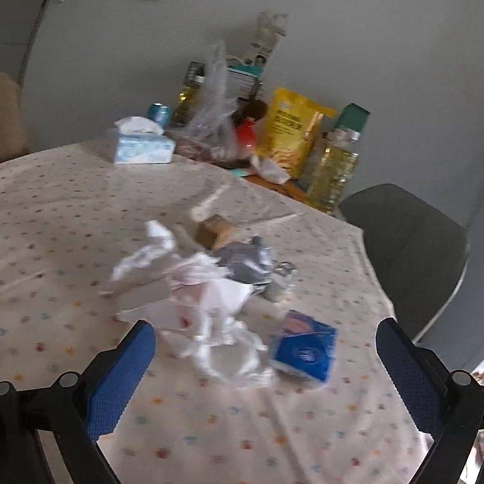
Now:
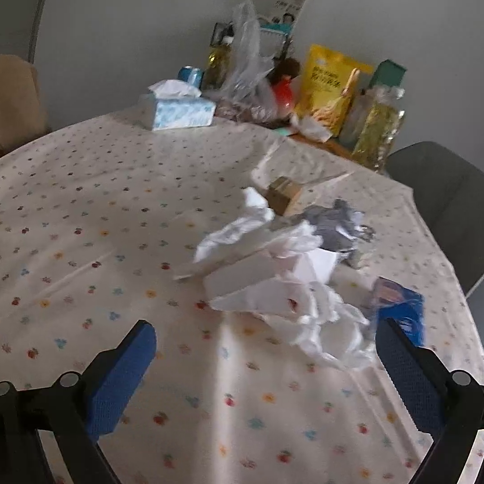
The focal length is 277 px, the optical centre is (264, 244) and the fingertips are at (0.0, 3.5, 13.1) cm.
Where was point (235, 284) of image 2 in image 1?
[140, 301]
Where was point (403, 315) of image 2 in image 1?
[307, 345]
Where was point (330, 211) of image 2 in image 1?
[245, 246]
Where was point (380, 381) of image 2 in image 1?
[273, 404]
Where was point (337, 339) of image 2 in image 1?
[232, 361]
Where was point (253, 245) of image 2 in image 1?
[161, 271]
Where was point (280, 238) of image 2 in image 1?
[182, 266]
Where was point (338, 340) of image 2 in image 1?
[233, 361]
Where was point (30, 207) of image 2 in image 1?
out of view
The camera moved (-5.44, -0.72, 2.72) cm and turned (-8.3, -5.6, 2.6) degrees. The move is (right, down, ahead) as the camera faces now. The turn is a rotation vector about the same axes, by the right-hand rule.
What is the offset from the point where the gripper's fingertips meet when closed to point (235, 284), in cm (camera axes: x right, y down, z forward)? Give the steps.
In image 1: (140, 301)
Lens distortion: too large to triangulate
Estimated depth ≈ 17.4 cm
Right of the camera = (x - centre x) · depth / focal length = (235 - 264) · 17.4 / 277 = -1.8 cm
Down from the camera = (y - centre y) · depth / focal length = (284 - 244) · 17.4 / 277 = 2.5 cm
Offset = (right, down, depth) - fingertips = (-1.8, 2.5, 17.4) - (0.0, 3.5, 13.1) = (-1.8, -1.0, 4.3) cm
Between the fingers? no
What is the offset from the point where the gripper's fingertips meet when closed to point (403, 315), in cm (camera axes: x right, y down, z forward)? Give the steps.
In image 1: (307, 345)
Lens distortion: too large to triangulate
Estimated depth ≈ 21.0 cm
Right of the camera ≈ 11.9 cm
Down from the camera ≈ 6.0 cm
Offset = (right, down, depth) - fingertips = (11.9, 6.0, 21.0) - (0.0, 3.5, 13.1) = (11.9, 2.5, 7.9) cm
Between the fingers? no
